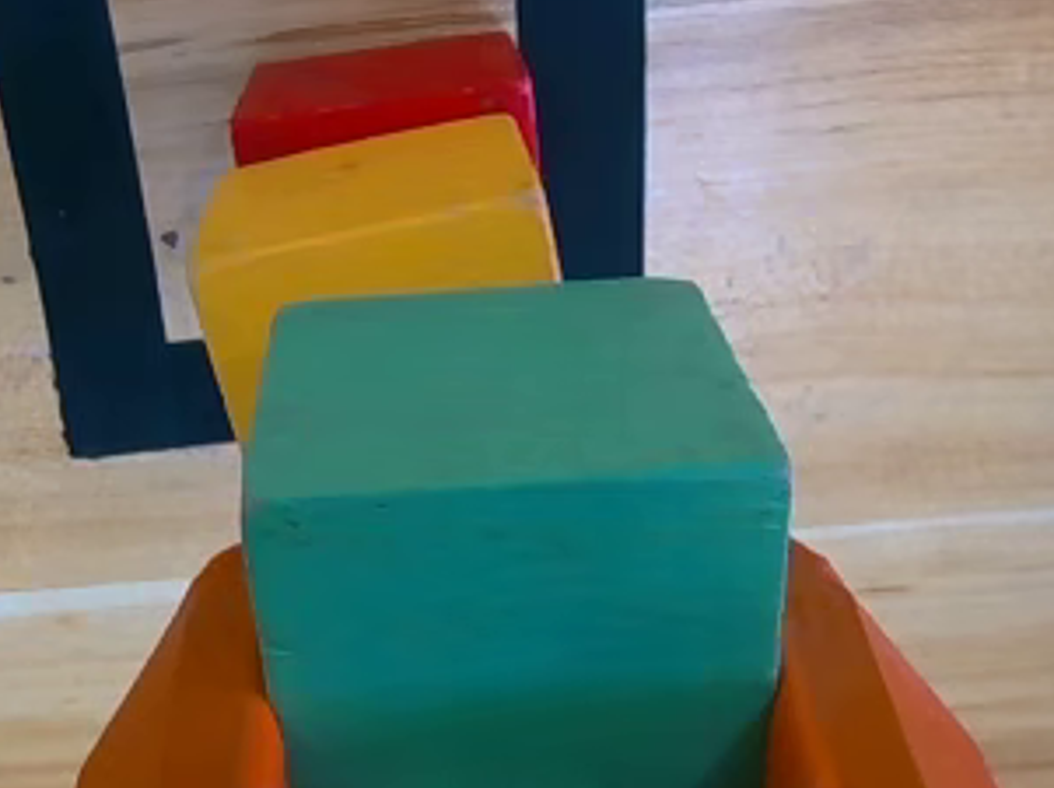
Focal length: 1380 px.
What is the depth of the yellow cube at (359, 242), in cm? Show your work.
True size ≈ 4.1 cm
Opposite edges: (202, 322), (527, 158)
Size in the image = sqrt((527 - 202)^2 + (322 - 158)^2) = 364 px
Depth = focal length * true size / size in the image = 1380 * 4.1 / 364 = 15.5 cm
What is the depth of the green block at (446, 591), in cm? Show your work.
True size ≈ 3.9 cm
Opposite edges: (256, 605), (784, 569)
Size in the image = sqrt((784 - 256)^2 + (605 - 569)^2) = 529 px
Depth = focal length * true size / size in the image = 1380 * 3.9 / 529 = 10.2 cm
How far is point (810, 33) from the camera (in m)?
0.215
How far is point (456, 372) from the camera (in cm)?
11.4
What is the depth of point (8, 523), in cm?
25.2
